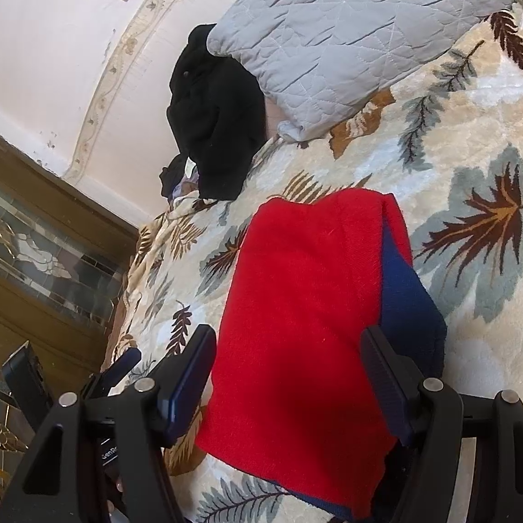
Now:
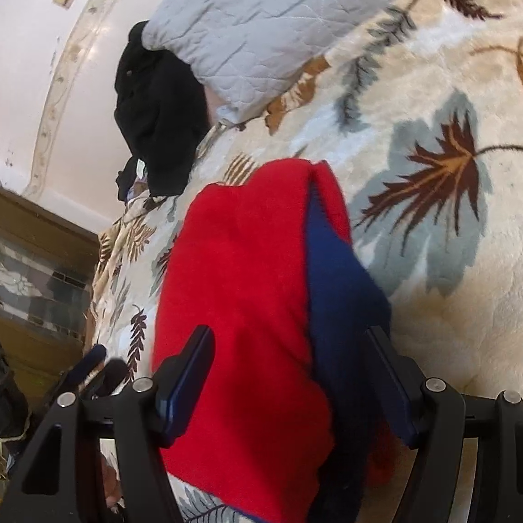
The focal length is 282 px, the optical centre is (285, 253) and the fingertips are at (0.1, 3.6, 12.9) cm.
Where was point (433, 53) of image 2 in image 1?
[492, 106]
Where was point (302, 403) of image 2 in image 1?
[367, 402]
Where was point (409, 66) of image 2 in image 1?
[470, 114]
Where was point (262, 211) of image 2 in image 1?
[335, 233]
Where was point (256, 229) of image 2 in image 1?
[329, 249]
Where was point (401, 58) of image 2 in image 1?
[463, 106]
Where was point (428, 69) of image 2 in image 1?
[487, 121]
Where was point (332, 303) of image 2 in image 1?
[398, 321]
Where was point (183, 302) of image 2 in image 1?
[251, 307]
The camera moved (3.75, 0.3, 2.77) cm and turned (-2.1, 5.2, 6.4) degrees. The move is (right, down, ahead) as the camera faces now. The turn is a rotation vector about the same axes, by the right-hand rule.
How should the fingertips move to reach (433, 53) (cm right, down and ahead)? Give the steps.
Same point in image 1: (492, 106)
Lens distortion: too large to triangulate
Depth by eye ≈ 17.7 cm
Right of the camera ≈ 13.2 cm
Down from the camera ≈ -17.9 cm
Offset = (right, down, depth) − fingertips = (13.2, -17.9, 17.7) − (0.1, 3.6, 12.9) = (13.1, -21.5, 4.8) cm
Between the fingers? no
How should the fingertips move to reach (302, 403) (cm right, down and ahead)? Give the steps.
Same point in image 1: (367, 402)
Lens distortion: too large to triangulate
Depth by eye ≈ 11.7 cm
Right of the camera ≈ 0.8 cm
Down from the camera ≈ 6.9 cm
Offset = (right, down, depth) − fingertips = (0.8, 6.9, 11.7) − (0.1, 3.6, 12.9) = (0.7, 3.3, -1.2) cm
Between the fingers? no
